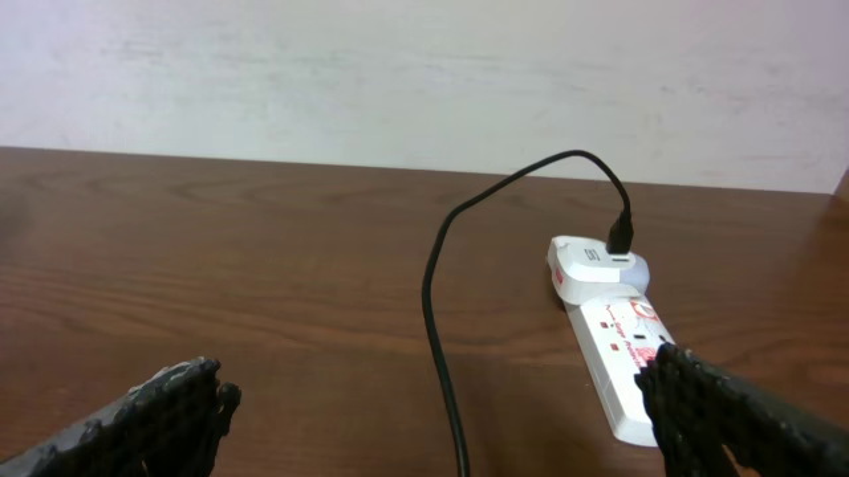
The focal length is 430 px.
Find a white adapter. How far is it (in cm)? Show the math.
Location: (600, 280)
Edges: (581, 351), (658, 320)
Size in pixels = √((658 − 581)² + (351 − 320)²) = 83 px
Real size ≈ 6.2 cm
Distance from the camera = focal length × real size ÷ size in pixels = 430 × 6.2 ÷ 83 = 32.1 cm
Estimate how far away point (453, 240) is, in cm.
45.7
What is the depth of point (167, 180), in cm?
55.3
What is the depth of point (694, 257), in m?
0.45
